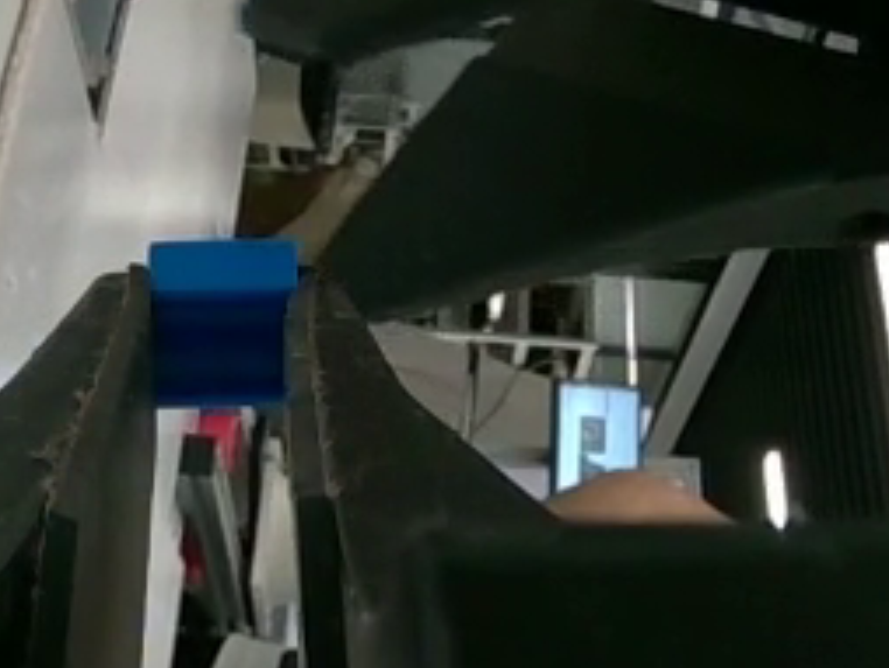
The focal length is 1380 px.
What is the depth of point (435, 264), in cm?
19.7
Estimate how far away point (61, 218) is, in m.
0.583
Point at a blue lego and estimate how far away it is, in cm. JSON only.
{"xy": [218, 292], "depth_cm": 14.0}
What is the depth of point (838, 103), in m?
0.204
